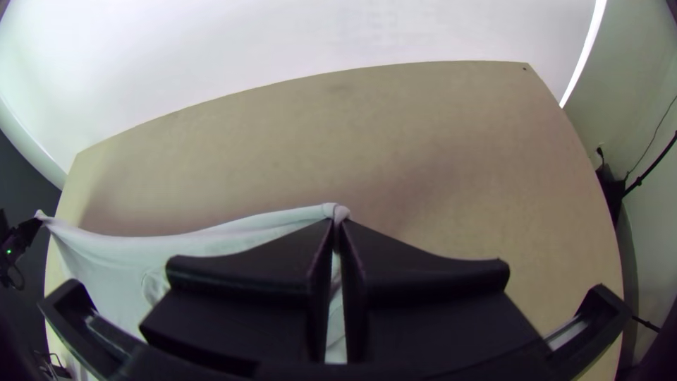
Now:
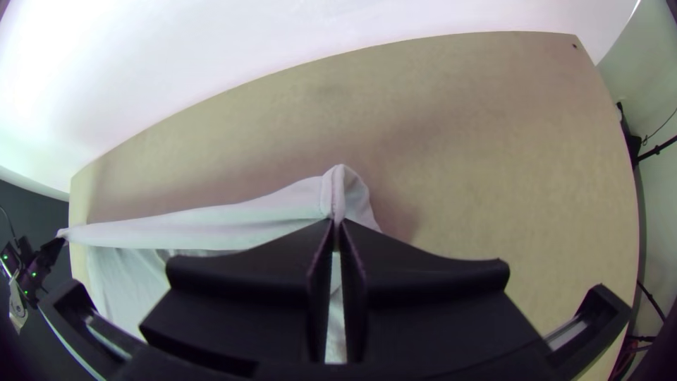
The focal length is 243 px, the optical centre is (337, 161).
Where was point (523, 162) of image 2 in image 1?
[475, 131]
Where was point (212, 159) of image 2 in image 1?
[243, 126]
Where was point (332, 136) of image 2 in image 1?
[339, 112]
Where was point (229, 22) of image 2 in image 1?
[279, 35]
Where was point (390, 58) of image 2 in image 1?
[382, 74]
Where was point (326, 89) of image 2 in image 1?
[338, 88]
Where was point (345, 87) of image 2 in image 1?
[351, 87]
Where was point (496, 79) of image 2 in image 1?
[455, 86]
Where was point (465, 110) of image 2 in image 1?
[431, 101]
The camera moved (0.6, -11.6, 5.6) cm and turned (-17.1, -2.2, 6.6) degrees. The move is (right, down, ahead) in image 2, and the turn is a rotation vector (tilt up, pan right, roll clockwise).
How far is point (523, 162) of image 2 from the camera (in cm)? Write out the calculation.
In image 1: (475, 131)
Lens distortion: too large to triangulate
Depth ≈ 14.7 cm
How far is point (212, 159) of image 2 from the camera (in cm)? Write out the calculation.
In image 1: (243, 126)
Lens distortion: too large to triangulate
Depth ≈ 22.3 cm
